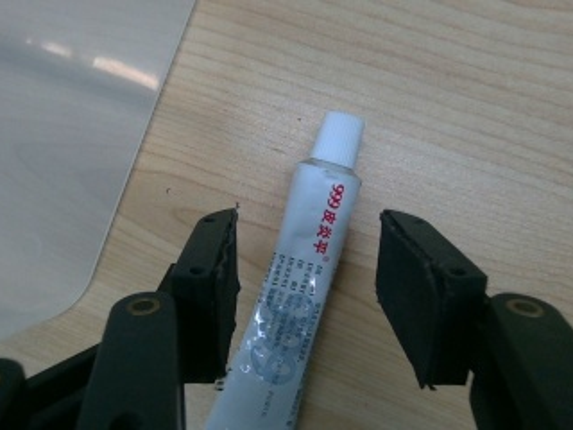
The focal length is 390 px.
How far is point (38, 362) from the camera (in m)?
0.149
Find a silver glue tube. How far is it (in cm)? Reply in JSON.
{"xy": [258, 398], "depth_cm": 12.6}
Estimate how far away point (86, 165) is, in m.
0.148
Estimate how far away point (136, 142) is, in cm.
14.7
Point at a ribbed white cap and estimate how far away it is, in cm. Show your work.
Position in the image: (337, 142)
Opposite edges: (332, 161), (346, 113)
Apparent size = sqrt((346 - 332)**2 + (161 - 113)**2) = 50 px
Actual size ~ 1.6 cm
Distance = focal length * actual size / apparent size = 390 * 1.6 / 50 = 12.5 cm
